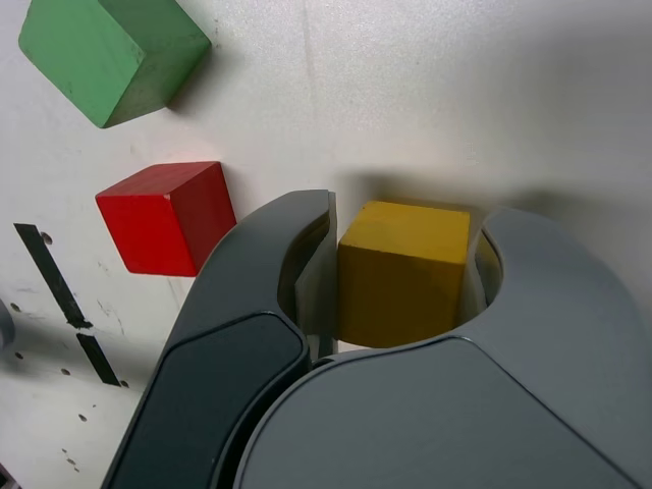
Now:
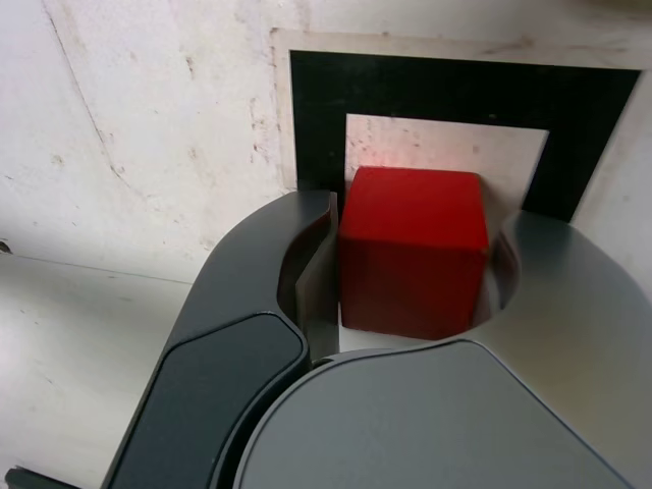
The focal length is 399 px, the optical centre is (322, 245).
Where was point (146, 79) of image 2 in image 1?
hidden
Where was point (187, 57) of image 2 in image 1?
hidden
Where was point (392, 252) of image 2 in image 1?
moved
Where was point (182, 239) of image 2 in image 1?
hidden
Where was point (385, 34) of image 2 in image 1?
hidden
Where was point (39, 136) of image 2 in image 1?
[164, 329]
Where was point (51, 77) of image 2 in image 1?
[175, 305]
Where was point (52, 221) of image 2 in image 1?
hidden
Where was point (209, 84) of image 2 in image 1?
hidden
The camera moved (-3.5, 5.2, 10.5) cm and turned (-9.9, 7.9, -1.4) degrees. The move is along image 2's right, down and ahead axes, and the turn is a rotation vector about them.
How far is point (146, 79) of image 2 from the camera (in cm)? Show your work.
Match in image 1: hidden, so can't triangulate
Depth: about 13.2 cm
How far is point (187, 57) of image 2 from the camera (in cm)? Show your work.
Match in image 1: hidden, so can't triangulate
Depth: about 12.5 cm
